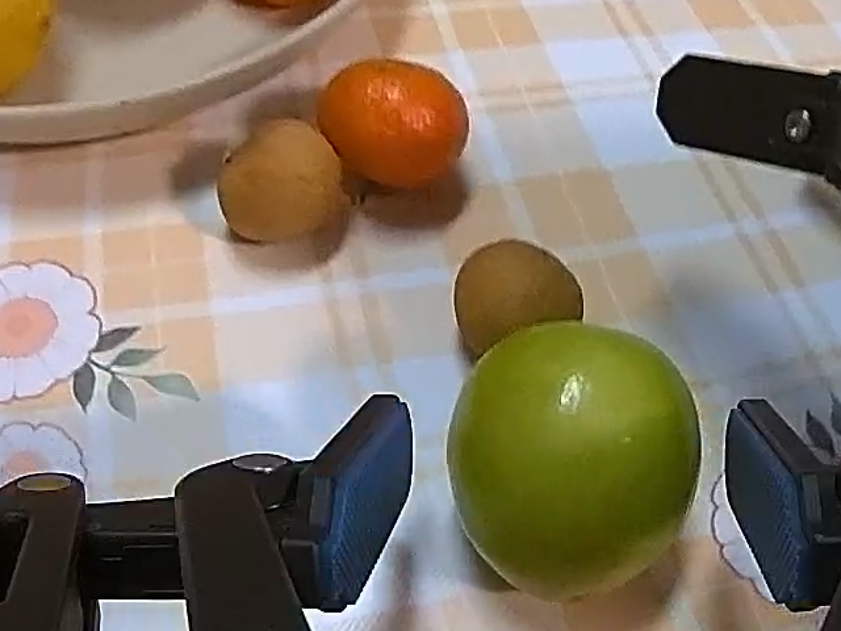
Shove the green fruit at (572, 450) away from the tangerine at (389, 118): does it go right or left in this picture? Right.
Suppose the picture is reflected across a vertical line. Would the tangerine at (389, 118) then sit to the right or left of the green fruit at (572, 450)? Right.
